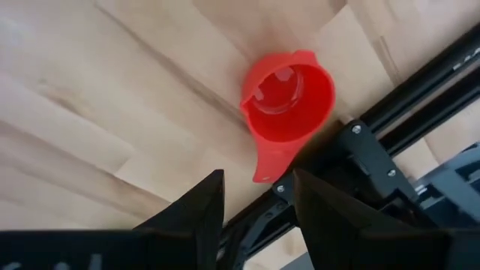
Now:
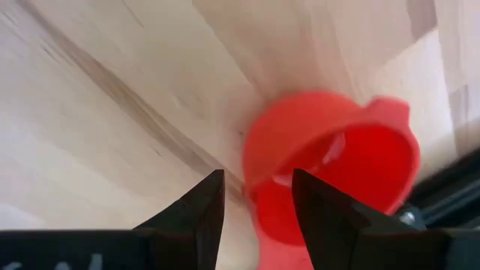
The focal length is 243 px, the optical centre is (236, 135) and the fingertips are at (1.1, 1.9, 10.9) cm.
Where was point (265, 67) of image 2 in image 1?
[245, 41]
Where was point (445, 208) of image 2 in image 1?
[387, 121]
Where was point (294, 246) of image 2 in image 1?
[281, 142]
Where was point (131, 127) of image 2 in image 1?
[180, 86]
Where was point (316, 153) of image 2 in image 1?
[285, 91]
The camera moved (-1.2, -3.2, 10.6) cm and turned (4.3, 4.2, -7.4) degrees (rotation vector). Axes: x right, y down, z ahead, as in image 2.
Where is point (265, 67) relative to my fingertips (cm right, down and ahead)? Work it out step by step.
In image 1: (245, 41)
Lens distortion: small
With the camera's turn undone = (245, 41) rotated by (-4.3, -4.2, 7.4) degrees = (238, 62)
Disparity in x = 238 - 265 = -27 px
Pixels from centre = 238 - 236 = 2 px
Depth = (focal length * move right - pixels from centre * move ahead) / disparity = (243 * (-1.2) - 2 * 10.6) / (-27) = (-291.6 - 21.2) / (-27) = -312.8 / (-27) = 11.6 cm
Right of the camera = (x - centre x) * depth / focal length = (265 - 236) * 11.6 / 243 = 1.4 cm
Down from the camera = (y - centre y) * depth / focal length = (67 - 135) * 11.6 / 243 = -3.2 cm
Offset = (right, down, depth) - fingertips = (1.4, -3.2, 11.6) - (1.1, 1.9, 10.9) = (0.3, -5.1, 0.7) cm
Between the fingers? no
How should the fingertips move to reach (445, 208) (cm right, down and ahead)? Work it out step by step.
In image 1: (387, 121)
Lens distortion: small
With the camera's turn undone = (387, 121) rotated by (-4.3, -4.2, 7.4) degrees = (363, 157)
Disparity in x = 363 - 445 = -82 px
Pixels from centre = 363 - 236 = 127 px
Depth = (focal length * move right - pixels from centre * move ahead) / disparity = (243 * (-1.2) - 127 * 10.6) / (-82) = (-291.6 - 1346.2) / (-82) = -1637.8 / (-82) = 20.0 cm
Right of the camera ~ 17.4 cm
Down from the camera ~ 6.1 cm
Offset = (right, down, depth) - fingertips = (17.4, 6.1, 20.0) - (1.1, 1.9, 10.9) = (16.3, 4.2, 9.1) cm
Between the fingers? no
